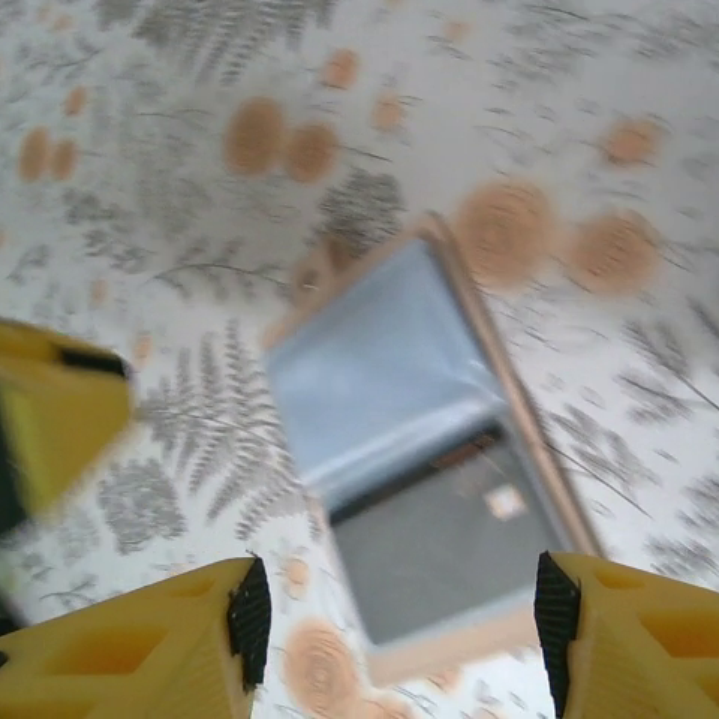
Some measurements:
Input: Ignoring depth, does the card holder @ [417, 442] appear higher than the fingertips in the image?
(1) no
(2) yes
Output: 2
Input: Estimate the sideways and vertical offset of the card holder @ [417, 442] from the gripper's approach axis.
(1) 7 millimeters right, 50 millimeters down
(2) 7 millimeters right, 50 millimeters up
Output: 1
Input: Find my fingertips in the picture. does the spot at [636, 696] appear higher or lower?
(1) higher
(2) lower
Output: 2
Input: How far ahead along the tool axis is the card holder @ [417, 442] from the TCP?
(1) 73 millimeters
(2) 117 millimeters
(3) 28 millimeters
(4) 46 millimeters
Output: 2
